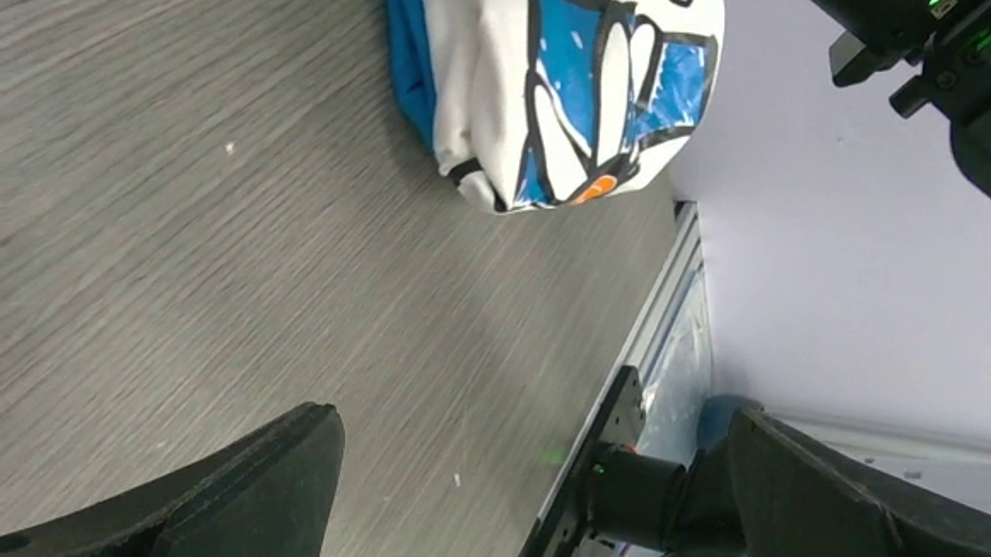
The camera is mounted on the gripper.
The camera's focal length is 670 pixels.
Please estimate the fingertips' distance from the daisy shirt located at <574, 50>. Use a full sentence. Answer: Distance from the claw tips to the daisy shirt located at <574, 50> is estimated at 0.175 meters.
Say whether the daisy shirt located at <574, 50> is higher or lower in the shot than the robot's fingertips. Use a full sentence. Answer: In the shot, the daisy shirt located at <574, 50> appears higher than the robot's fingertips.
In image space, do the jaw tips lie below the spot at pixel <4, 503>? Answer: No.
